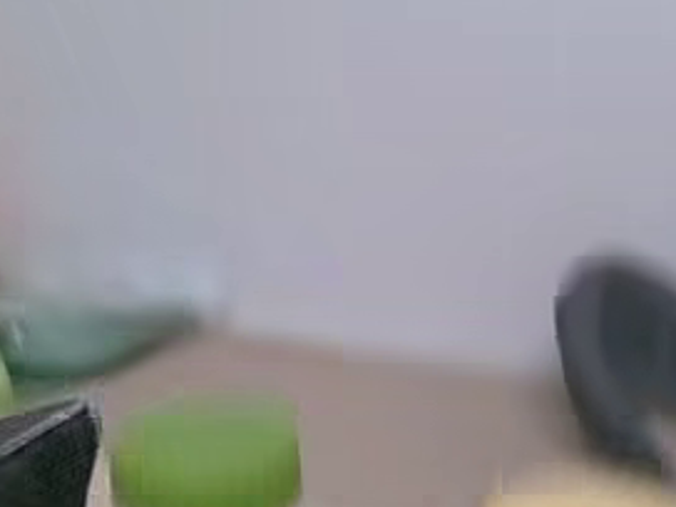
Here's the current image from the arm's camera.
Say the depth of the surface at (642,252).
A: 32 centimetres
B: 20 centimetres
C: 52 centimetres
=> C
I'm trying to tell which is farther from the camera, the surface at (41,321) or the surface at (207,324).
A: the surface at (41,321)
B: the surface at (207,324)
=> B
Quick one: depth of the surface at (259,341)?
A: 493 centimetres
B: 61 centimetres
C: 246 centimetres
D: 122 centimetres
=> B
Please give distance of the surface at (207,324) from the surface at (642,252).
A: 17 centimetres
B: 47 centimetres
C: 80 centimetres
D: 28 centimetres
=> D
